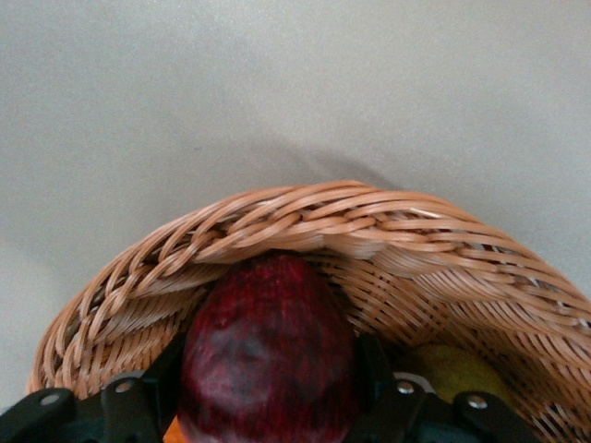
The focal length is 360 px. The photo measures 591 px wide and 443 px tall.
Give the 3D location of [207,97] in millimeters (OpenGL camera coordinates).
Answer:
(-44, 62, -173)

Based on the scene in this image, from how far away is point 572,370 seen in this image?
14.5cm

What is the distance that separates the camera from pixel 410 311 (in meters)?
0.174

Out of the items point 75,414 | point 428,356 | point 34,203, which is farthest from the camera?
point 34,203

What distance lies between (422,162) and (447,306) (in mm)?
70

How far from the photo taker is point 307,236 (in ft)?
0.395

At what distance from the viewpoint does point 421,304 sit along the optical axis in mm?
171

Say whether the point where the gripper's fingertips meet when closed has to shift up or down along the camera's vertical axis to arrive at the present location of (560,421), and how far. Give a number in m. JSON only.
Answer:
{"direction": "down", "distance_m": 0.028}

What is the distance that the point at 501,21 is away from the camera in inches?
6.35

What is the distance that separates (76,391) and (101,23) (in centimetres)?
16.4

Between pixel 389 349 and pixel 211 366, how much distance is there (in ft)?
0.330

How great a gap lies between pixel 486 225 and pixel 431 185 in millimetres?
64

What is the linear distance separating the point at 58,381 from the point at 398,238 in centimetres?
13.9

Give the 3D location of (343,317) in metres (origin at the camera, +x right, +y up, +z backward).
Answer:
(0.018, -0.037, -0.144)

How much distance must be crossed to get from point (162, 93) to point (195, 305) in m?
0.104

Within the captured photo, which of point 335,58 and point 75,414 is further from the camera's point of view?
point 335,58

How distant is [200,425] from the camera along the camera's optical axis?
113 millimetres

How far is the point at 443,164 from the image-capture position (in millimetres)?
176

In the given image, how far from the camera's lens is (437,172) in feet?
0.581

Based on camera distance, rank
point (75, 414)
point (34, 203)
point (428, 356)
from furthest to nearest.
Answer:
1. point (34, 203)
2. point (428, 356)
3. point (75, 414)

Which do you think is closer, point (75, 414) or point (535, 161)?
point (75, 414)

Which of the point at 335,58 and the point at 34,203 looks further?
the point at 34,203

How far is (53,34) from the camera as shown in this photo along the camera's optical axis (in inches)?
6.65

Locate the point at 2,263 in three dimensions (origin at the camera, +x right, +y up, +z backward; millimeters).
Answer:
(-164, -21, -197)

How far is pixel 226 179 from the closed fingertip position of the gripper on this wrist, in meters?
0.091

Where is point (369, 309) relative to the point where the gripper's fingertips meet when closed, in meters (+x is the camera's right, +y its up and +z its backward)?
(0.045, 0.021, -0.012)

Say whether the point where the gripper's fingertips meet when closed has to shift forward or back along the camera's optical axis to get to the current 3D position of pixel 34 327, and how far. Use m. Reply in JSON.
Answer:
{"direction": "forward", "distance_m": 0.041}
